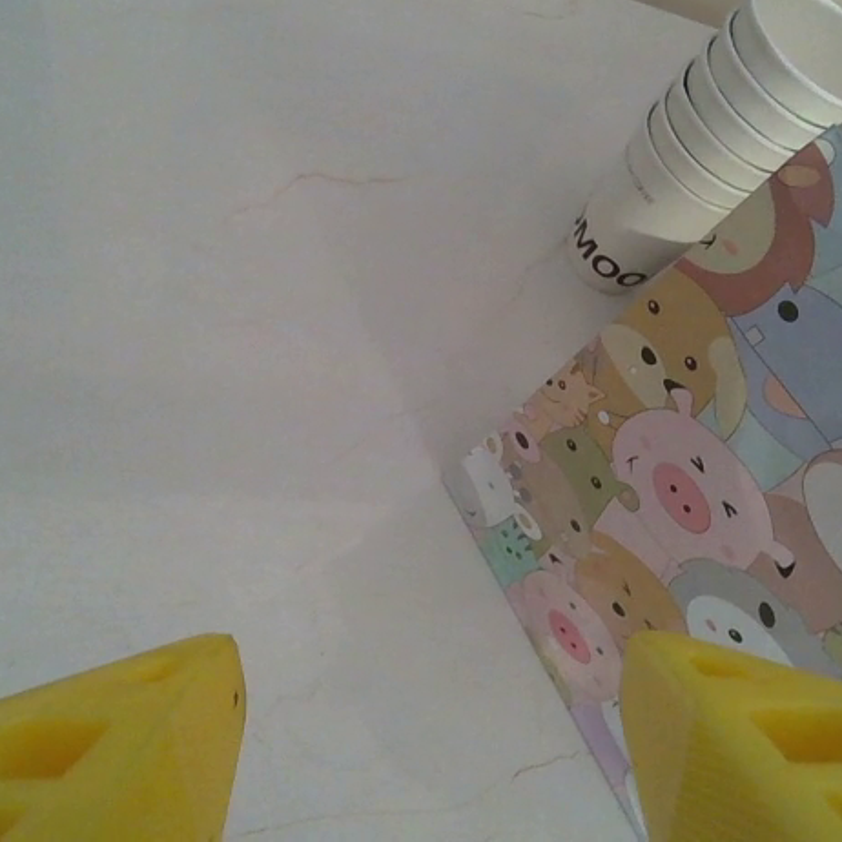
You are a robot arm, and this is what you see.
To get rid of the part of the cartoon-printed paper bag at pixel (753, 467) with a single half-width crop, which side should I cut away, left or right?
right
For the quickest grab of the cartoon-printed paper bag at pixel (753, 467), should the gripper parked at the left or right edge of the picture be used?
right
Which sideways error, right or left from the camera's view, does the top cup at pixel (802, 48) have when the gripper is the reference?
right
